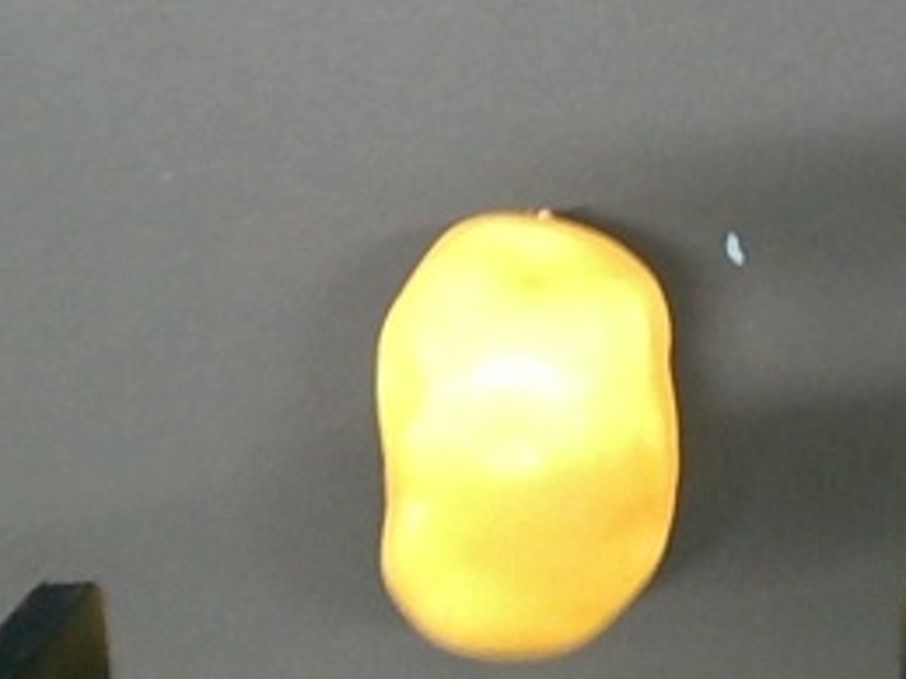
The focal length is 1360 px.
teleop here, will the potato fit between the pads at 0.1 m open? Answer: Yes.
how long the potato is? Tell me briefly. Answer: Roughly 0.091 m.
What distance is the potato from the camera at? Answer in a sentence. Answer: Its depth is about 0.262 m.
